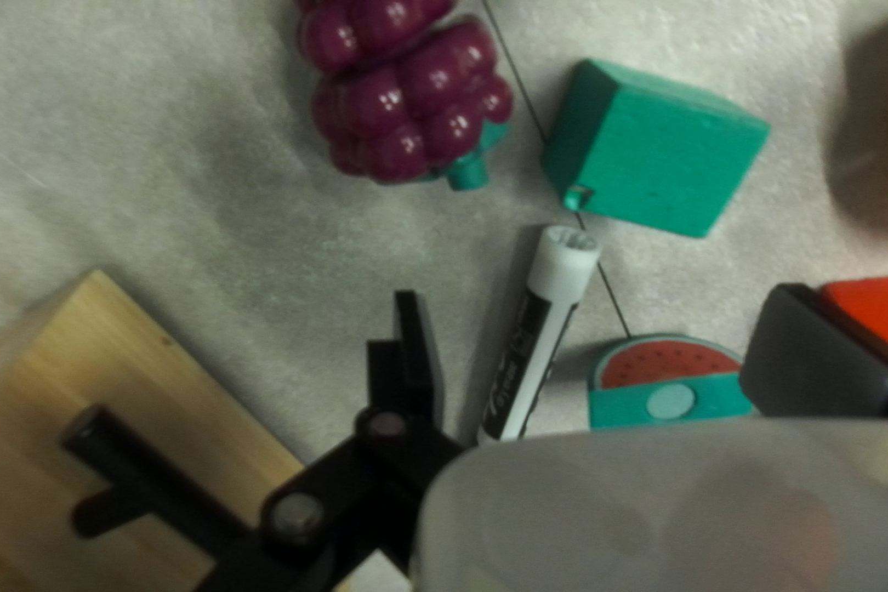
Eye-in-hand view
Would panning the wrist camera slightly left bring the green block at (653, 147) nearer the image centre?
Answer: no
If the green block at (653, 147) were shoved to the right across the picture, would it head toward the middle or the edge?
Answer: the edge
